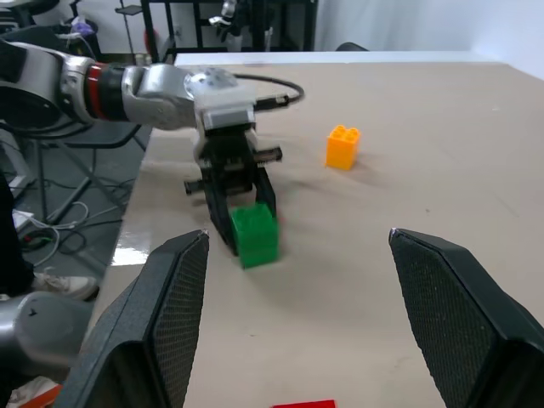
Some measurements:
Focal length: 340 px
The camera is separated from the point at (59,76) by 317 mm.
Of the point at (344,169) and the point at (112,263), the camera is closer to the point at (112,263).
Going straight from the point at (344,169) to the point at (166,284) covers 338 mm.
